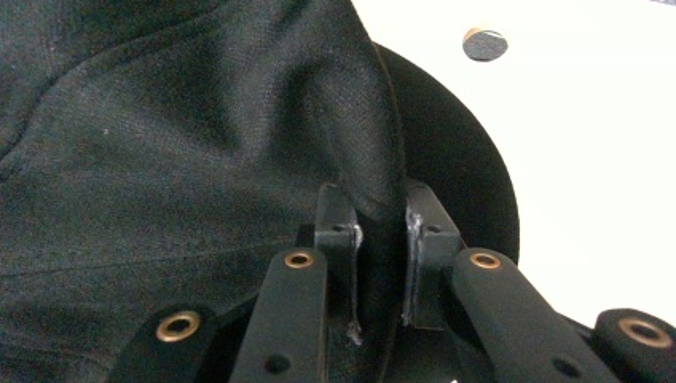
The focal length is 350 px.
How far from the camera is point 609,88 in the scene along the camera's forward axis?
332mm

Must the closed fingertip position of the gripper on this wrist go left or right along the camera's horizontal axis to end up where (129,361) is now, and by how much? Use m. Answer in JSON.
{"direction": "left", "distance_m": 0.040}

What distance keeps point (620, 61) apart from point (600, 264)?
19.7 centimetres

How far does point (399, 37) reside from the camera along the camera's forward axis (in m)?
0.405

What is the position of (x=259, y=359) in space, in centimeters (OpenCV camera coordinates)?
(-1.1, 2.5, 5.0)

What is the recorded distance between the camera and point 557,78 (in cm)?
34.8

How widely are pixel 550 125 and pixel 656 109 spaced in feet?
0.282

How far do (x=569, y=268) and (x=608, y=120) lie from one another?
146mm

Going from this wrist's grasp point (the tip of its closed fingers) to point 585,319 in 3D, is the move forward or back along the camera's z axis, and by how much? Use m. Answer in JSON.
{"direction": "forward", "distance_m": 0.192}

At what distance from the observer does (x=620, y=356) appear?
53mm

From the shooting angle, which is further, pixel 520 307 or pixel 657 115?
pixel 657 115

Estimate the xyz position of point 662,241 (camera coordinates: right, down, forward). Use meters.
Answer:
(0.281, 0.044, 0.298)

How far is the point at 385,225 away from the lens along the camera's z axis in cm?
9.1

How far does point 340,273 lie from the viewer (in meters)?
0.082

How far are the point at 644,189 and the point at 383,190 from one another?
1.120 feet

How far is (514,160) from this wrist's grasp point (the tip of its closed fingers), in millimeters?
289

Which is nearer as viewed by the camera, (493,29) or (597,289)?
(597,289)

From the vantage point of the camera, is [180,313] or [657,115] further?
[657,115]

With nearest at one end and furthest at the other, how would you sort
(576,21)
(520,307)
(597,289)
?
(520,307) < (597,289) < (576,21)

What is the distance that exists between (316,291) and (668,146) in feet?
1.285

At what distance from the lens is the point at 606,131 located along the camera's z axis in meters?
0.326

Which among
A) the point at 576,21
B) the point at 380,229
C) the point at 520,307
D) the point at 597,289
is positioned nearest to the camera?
the point at 520,307

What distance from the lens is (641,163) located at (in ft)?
1.025

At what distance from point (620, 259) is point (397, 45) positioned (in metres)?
0.309

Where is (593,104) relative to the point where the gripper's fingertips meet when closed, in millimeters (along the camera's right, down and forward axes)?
(240, -90, 221)

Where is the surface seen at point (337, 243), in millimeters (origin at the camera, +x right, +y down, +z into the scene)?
(0, 12, 81)

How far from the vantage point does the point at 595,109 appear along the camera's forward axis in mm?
332
